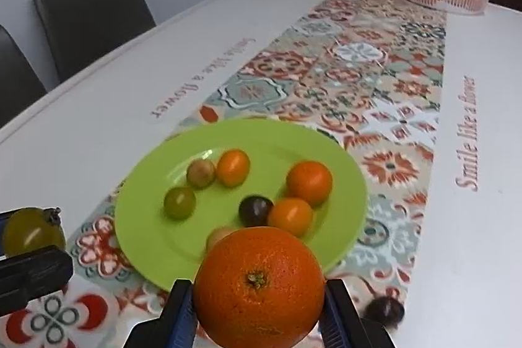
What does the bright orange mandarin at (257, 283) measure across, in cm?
4.0 cm
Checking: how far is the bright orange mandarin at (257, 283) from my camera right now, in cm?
10.4 cm
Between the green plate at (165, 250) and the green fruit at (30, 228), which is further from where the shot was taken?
the green plate
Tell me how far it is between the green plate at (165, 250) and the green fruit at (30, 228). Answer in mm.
172 mm
